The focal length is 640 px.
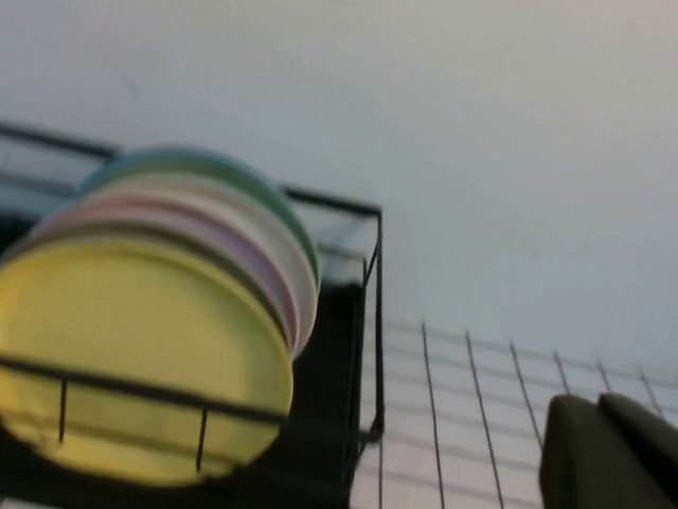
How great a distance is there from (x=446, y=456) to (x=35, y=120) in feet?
1.513

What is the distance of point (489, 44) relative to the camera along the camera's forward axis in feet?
1.682

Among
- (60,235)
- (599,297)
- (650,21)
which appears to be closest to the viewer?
(60,235)

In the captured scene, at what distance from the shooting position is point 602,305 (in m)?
0.645

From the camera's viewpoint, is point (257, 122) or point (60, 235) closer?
point (60, 235)

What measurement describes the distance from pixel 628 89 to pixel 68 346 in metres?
0.464

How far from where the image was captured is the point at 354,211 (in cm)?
59.3

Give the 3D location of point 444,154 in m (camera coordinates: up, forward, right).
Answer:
(0.095, 0.566, 0.101)

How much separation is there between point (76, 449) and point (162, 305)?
4.97 inches

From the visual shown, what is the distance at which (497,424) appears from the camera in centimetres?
57.7

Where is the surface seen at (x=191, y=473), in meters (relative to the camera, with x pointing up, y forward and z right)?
(-0.142, 0.432, -0.093)

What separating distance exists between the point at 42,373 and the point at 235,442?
136 mm

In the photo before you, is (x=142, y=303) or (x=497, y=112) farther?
(x=497, y=112)

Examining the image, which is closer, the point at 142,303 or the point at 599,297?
the point at 142,303

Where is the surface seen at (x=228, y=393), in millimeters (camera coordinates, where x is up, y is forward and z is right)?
(-82, 395, -63)

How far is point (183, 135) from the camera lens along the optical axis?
1.877 feet

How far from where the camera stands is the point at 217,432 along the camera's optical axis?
423 mm

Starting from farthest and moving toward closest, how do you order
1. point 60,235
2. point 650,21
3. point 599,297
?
1. point 599,297
2. point 650,21
3. point 60,235

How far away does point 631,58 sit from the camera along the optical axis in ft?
1.681

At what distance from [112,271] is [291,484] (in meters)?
0.200

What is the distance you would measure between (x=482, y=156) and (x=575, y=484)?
19.61 inches

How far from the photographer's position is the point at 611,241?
0.603 metres

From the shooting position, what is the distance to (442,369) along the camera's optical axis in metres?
0.623
